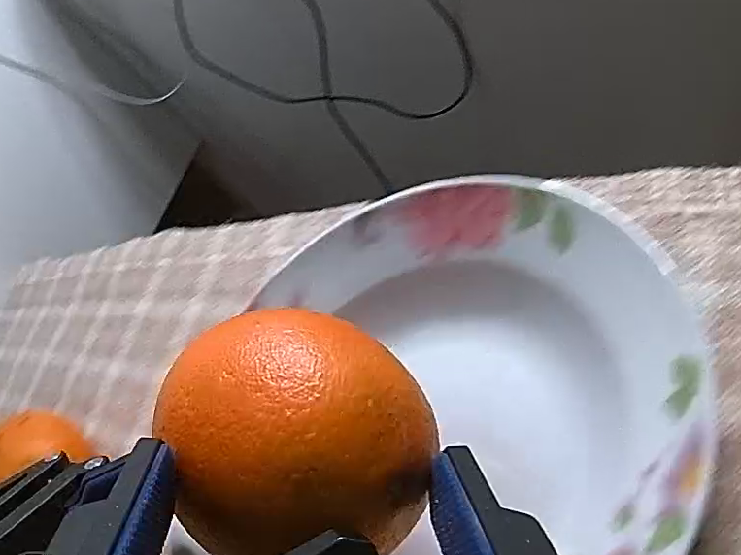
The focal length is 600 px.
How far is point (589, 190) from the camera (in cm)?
20.0
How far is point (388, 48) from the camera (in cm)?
50.0
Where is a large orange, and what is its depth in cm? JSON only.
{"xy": [294, 426], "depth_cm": 11.8}
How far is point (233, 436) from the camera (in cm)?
12.0
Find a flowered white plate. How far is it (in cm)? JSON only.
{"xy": [554, 342], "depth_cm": 16.9}
